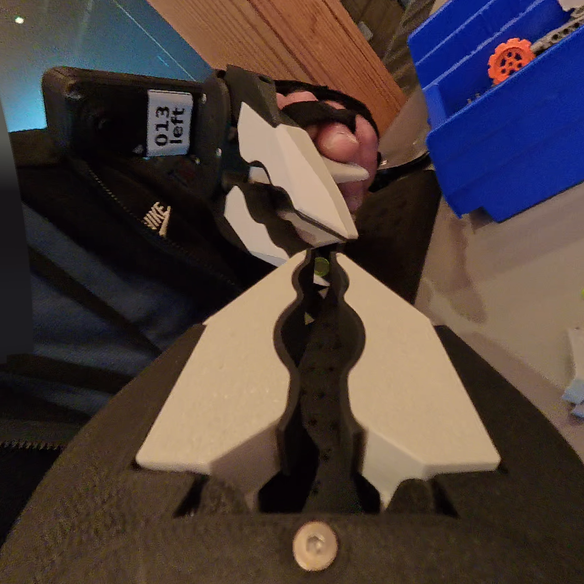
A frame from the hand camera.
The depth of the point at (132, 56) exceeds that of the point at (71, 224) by 178.4 cm.
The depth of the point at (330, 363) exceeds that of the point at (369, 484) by 7.0 cm.
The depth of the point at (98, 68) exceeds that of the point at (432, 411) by 199.3 cm.
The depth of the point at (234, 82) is 20.3 cm.
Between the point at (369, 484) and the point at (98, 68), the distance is 249.3 cm.
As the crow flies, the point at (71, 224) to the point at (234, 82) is 20.9 cm.
